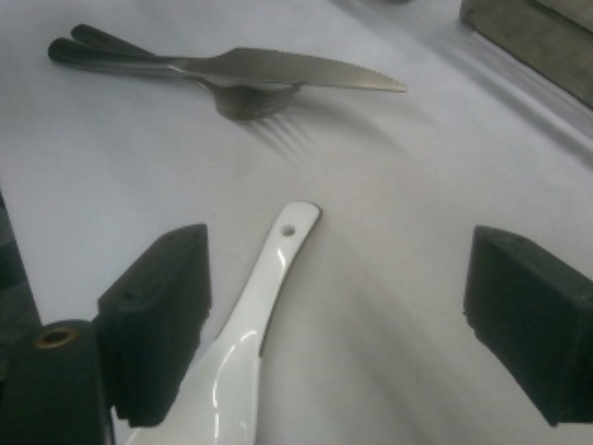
**Question:** Which of the point at <393, 288> and the point at <173, 160> is the camera farther from?
a: the point at <173, 160>
b: the point at <393, 288>
**Answer:** a

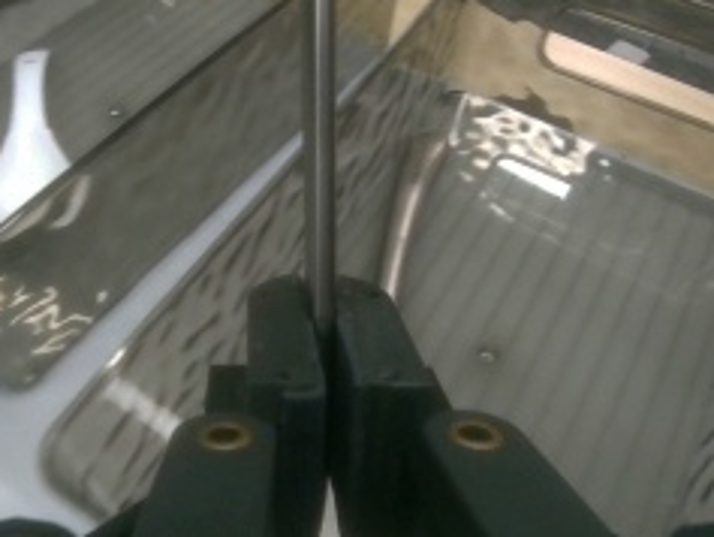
**Question:** Which of the point at <540, 417> and the point at <357, 224> is the camera farther from?
a: the point at <540, 417>
b: the point at <357, 224>
**Answer:** b

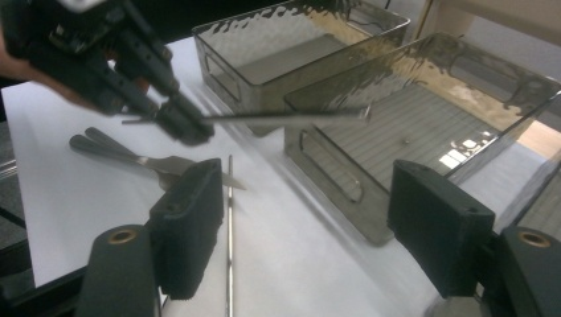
**Question:** Which of the point at <379, 149> and the point at <353, 245> is the camera farther from?
a: the point at <379, 149>
b: the point at <353, 245>
**Answer:** a

